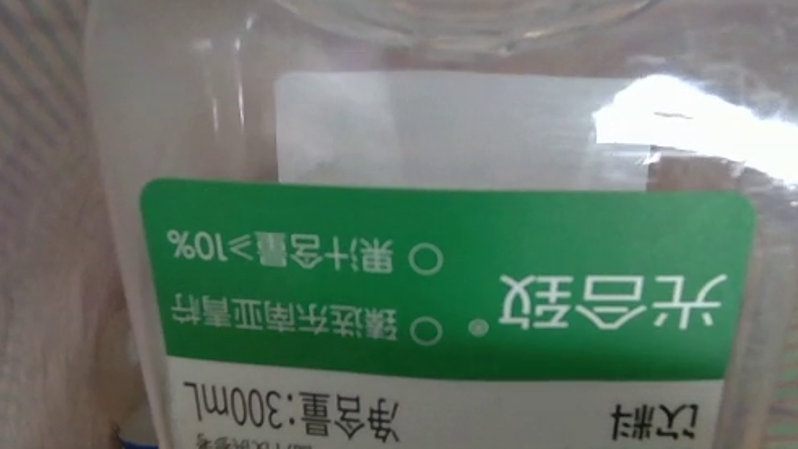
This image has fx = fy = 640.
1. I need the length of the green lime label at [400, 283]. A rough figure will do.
5 centimeters.
